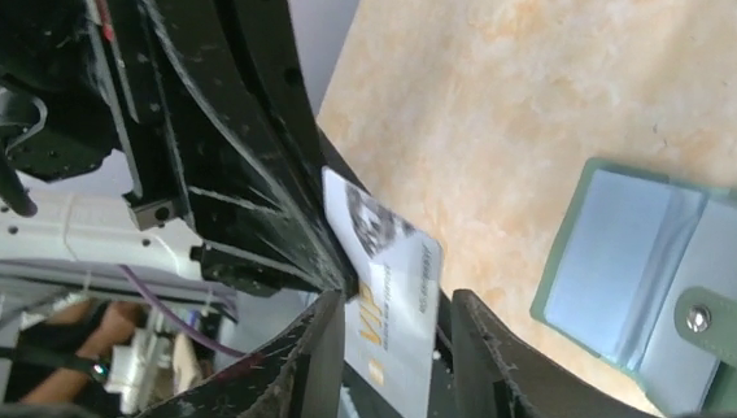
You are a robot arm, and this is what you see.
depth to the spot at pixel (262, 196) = 208 mm
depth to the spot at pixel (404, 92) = 568 mm
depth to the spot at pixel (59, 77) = 285 mm
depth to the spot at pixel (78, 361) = 1414 mm
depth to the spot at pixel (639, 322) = 267 mm
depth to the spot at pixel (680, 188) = 264 mm
